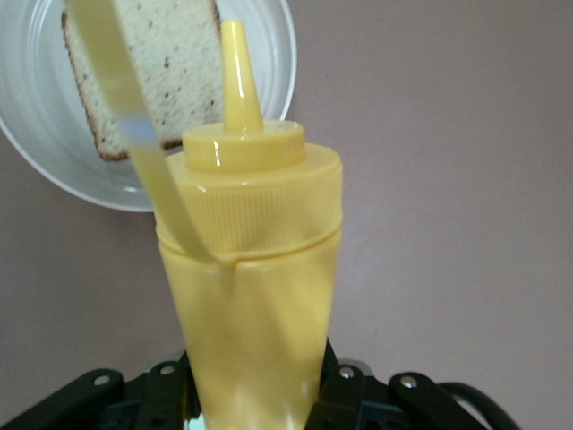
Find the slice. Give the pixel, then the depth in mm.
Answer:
[152, 72], 229 mm

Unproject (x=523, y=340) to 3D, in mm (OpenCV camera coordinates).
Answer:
(200, 106, 293)

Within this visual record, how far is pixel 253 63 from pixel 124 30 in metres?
0.085

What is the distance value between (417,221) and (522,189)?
0.298ft

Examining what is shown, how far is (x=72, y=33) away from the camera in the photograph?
220 millimetres

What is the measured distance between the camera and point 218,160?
0.265ft

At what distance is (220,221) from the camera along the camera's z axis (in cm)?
7.9

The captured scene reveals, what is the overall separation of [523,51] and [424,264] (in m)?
0.182

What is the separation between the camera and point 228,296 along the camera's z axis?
0.288 ft

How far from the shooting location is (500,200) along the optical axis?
277 mm

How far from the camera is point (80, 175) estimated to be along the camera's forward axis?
0.768ft

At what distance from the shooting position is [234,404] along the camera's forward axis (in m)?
0.107

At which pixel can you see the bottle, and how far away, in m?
(252, 269), 0.084 m

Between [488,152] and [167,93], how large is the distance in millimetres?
245

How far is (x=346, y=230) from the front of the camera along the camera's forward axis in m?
0.270

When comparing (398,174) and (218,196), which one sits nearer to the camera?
(218,196)

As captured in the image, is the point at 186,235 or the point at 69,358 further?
the point at 69,358

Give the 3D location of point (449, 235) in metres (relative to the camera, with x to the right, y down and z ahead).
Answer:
(0.130, 0.015, 0.277)

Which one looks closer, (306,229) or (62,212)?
(306,229)
